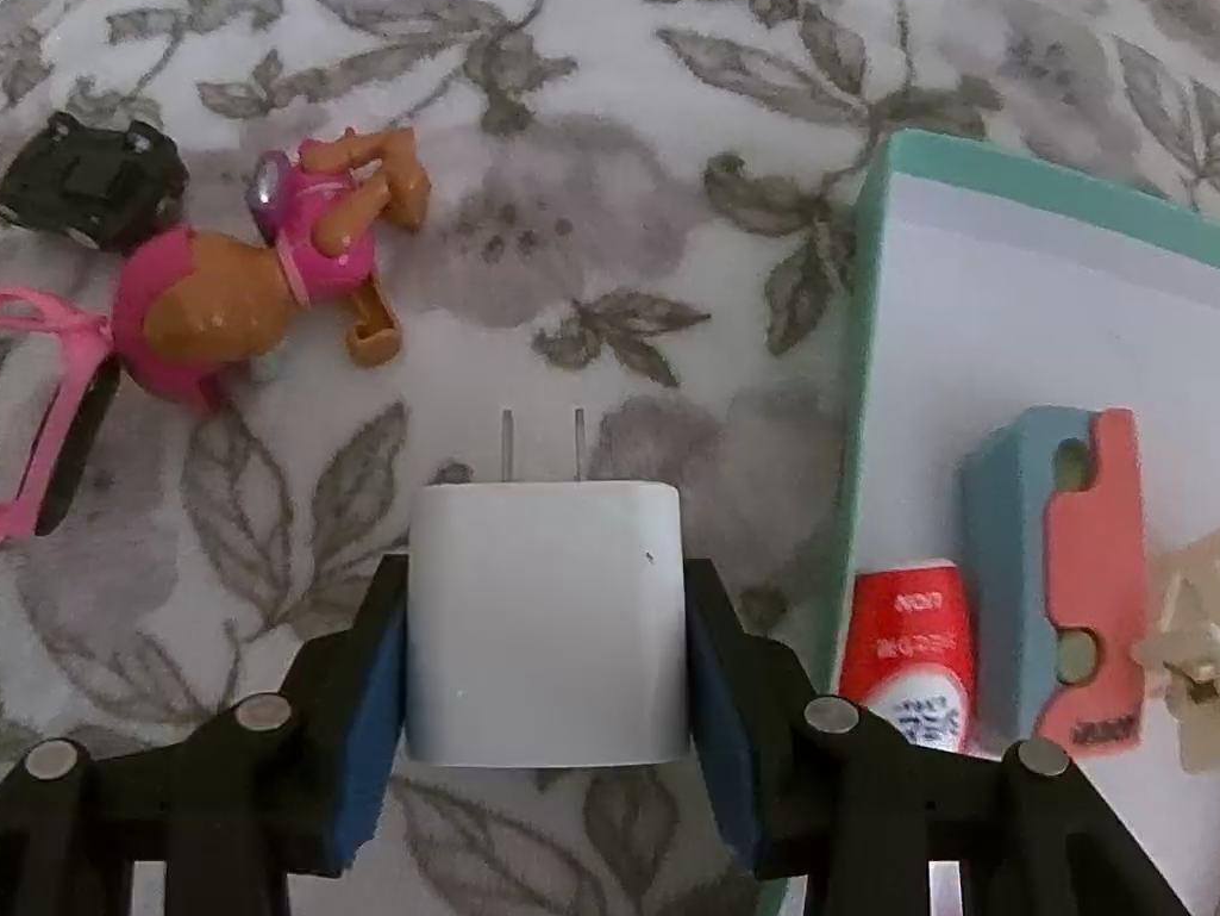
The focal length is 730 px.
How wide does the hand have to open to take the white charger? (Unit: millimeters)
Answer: approximately 38 millimetres
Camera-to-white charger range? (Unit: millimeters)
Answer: approximately 97 millimetres
